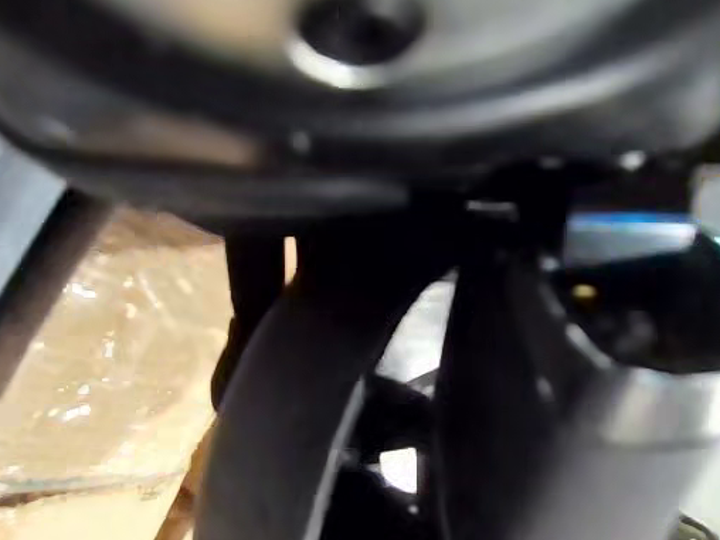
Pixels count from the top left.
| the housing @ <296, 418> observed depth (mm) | 69 |
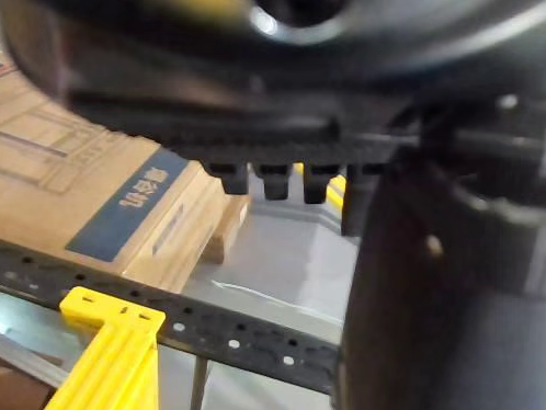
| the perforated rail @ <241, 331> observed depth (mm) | 343 |
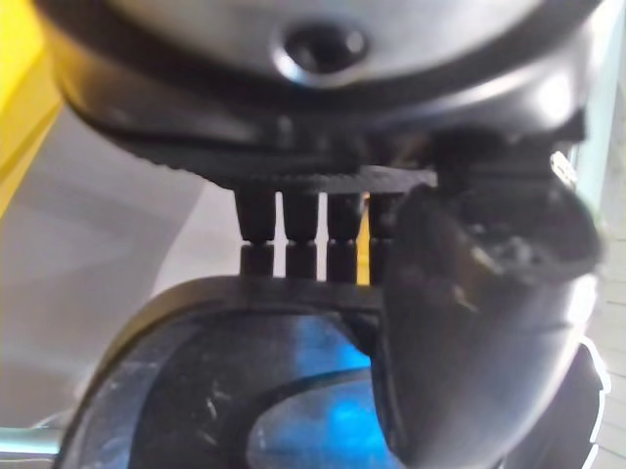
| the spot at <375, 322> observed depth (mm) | 72 |
